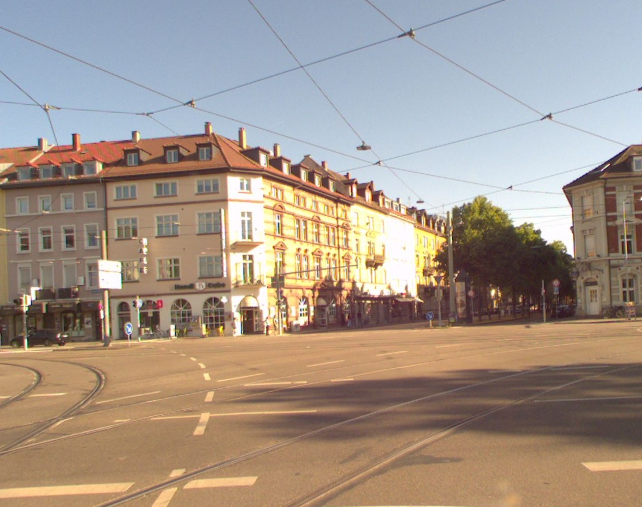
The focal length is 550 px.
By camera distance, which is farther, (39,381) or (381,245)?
(381,245)

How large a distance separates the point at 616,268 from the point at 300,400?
4079 centimetres

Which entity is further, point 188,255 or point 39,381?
point 188,255

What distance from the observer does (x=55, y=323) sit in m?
52.1

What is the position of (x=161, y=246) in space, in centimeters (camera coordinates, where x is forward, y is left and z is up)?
(5052, 1378, 41)

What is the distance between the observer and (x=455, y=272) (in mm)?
58341

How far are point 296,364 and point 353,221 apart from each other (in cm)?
5216

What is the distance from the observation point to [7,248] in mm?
53732

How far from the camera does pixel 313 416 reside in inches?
297

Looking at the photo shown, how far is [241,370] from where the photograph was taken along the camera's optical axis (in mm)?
14301

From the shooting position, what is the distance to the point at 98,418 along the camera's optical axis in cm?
855

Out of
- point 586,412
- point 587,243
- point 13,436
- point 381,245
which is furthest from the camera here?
point 381,245

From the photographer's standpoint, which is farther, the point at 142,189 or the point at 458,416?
the point at 142,189

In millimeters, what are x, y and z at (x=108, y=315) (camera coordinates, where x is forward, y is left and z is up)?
(51099, 18579, -5578)

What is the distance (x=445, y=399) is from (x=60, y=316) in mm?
50994

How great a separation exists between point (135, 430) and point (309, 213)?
168 feet

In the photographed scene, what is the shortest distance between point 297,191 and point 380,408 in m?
49.3

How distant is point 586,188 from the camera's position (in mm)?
43991

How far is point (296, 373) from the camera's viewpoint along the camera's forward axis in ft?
43.0

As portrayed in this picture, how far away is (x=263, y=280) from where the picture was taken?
49.6 metres

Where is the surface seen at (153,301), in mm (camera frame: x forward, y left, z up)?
(50352, 14463, -4328)

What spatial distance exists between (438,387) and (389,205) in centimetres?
7138

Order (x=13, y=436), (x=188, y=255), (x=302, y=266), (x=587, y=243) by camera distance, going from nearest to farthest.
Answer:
(x=13, y=436), (x=587, y=243), (x=188, y=255), (x=302, y=266)
